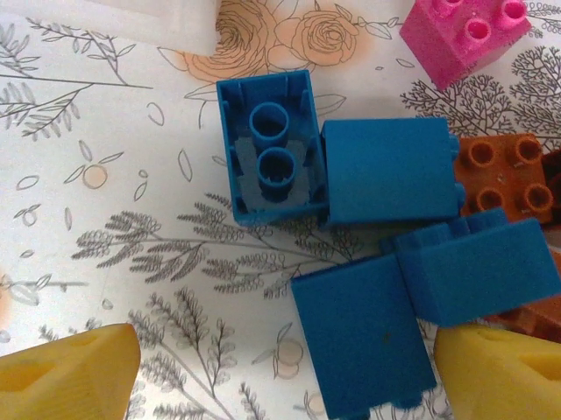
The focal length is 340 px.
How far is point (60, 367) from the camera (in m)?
0.068
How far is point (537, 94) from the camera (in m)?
0.141
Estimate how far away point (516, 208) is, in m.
0.113
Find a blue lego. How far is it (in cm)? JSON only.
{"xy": [275, 161], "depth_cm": 11.8}
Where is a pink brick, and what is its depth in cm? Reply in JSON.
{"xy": [454, 37], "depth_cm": 12.4}
